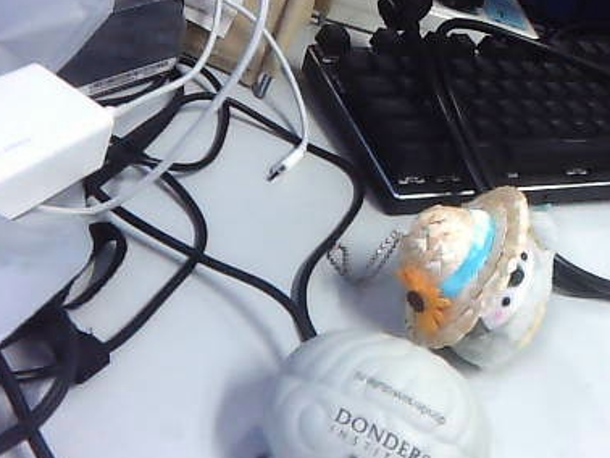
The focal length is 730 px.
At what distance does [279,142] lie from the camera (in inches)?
15.47

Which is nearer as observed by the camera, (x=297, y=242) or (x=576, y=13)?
(x=297, y=242)

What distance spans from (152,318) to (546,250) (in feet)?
0.521

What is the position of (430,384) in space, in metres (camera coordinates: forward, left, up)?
(0.228, -0.039, -0.048)

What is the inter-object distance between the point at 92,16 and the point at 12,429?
0.623 feet

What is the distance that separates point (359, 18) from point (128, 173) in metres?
0.256

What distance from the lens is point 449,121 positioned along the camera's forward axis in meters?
0.379

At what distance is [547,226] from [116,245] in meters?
0.175

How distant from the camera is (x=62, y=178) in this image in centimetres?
28.9

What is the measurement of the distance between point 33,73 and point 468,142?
206 mm

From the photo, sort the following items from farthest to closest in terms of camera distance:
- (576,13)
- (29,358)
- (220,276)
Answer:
1. (576,13)
2. (220,276)
3. (29,358)

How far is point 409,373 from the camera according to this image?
0.750 feet

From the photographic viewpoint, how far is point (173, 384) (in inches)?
10.38

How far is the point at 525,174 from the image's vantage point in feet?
1.304

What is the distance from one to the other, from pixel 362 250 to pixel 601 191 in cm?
17.7

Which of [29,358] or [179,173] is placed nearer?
[29,358]

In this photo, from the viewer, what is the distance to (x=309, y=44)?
1.559 feet

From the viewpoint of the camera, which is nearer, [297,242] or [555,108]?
[297,242]

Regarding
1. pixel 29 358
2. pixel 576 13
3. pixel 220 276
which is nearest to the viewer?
pixel 29 358

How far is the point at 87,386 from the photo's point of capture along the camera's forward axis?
25.5cm

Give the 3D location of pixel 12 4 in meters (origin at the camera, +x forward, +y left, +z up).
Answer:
(0.326, 0.126, 0.098)

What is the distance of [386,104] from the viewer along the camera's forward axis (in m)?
0.389

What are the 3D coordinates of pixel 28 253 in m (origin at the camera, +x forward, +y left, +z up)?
(0.229, 0.081, -0.007)
